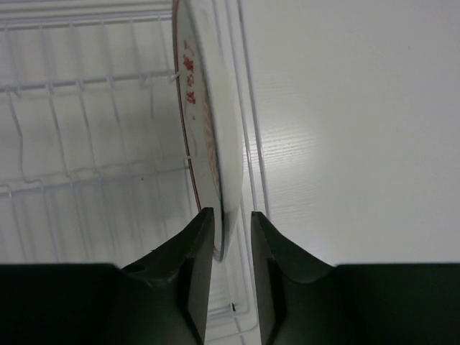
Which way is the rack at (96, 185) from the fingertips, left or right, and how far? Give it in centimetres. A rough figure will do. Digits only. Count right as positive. -16
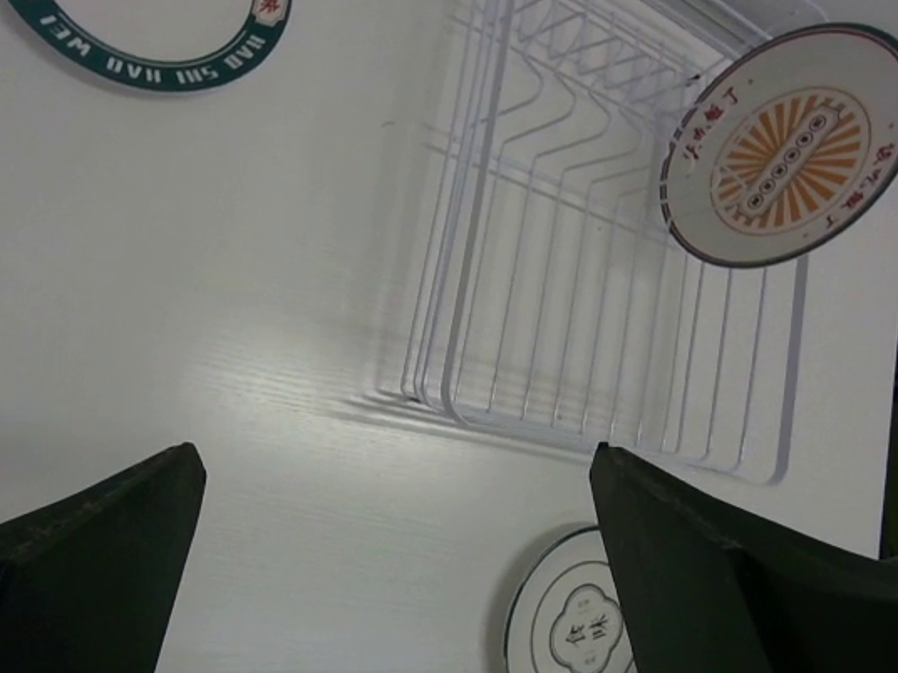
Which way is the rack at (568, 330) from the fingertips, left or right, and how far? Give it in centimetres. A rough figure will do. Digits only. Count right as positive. 13
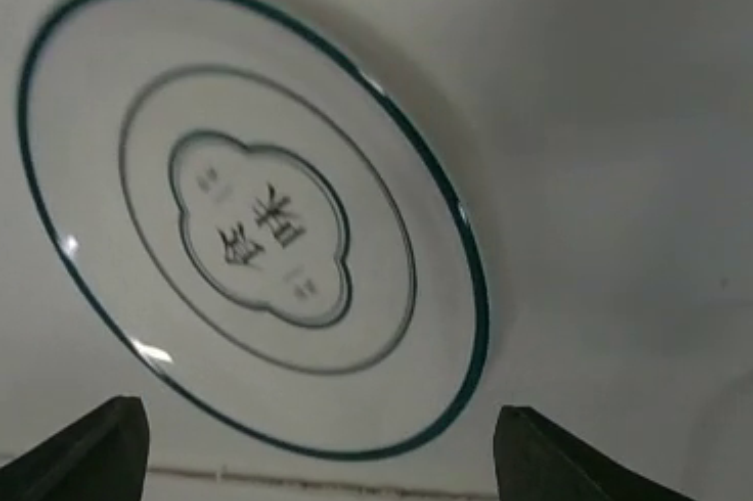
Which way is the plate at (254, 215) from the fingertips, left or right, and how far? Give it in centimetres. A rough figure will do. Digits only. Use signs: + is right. -2
